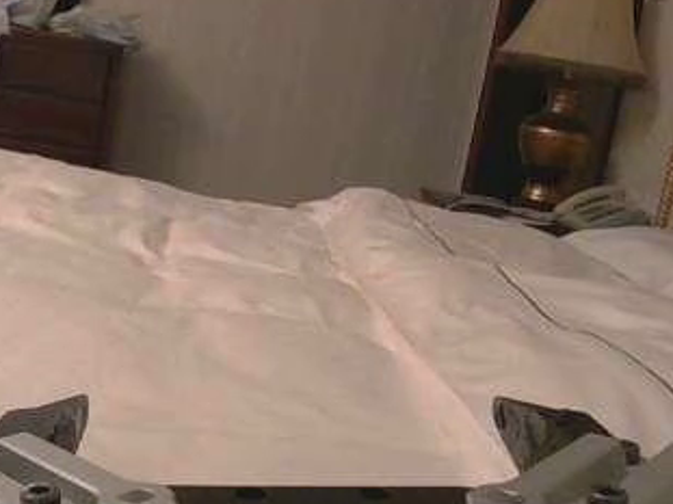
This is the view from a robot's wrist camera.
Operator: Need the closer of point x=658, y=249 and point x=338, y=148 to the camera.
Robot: point x=658, y=249
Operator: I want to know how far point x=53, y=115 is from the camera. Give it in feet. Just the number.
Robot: 10.2
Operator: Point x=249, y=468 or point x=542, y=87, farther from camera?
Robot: point x=542, y=87
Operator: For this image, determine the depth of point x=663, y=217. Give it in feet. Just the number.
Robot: 8.0
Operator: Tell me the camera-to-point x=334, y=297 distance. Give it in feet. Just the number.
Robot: 3.4
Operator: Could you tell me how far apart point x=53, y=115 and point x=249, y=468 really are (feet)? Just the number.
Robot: 9.1
